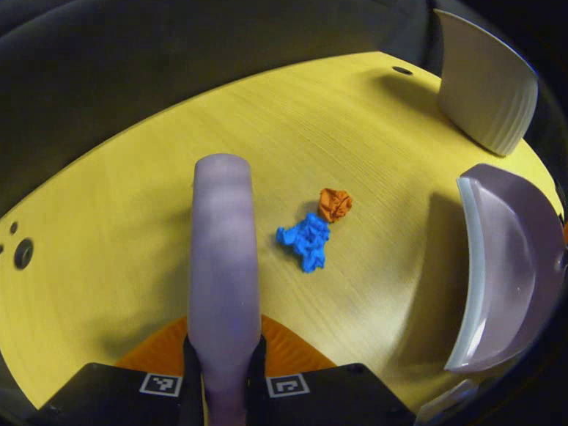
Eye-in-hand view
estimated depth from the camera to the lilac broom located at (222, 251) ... 11.4 cm
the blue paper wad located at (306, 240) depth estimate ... 18.7 cm
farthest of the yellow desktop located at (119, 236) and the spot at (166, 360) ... the yellow desktop located at (119, 236)
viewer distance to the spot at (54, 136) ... 17.5 cm
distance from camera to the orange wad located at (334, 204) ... 20.0 cm
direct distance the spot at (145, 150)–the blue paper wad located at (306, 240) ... 22.9 cm
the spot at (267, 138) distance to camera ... 25.9 cm
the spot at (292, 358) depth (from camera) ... 8.8 cm
